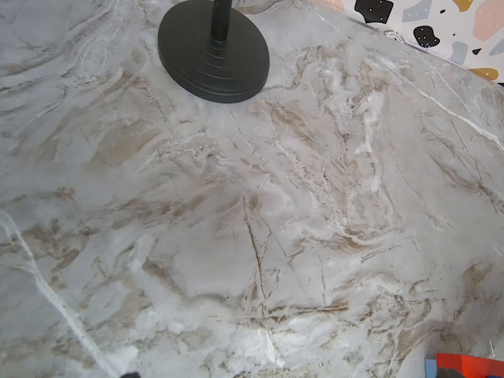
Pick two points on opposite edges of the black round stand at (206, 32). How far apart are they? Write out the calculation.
Physical span ≈ 10.5 cm
Edge pixels: (158, 48), (249, 19)
Span in the image = √((249 − 158)² + (48 − 19)²) = 96 px
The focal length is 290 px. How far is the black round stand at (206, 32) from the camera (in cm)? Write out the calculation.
Depth = focal length × physical span ÷ span in the image = 290 × 10.5 ÷ 96 = 31.7 cm
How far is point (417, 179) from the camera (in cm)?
36.5
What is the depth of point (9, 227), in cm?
21.2
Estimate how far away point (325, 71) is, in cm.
36.8
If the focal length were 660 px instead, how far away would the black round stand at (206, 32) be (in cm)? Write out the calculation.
Depth = focal length × physical span ÷ span in the image = 660 × 10.5 ÷ 96 = 72.2 cm
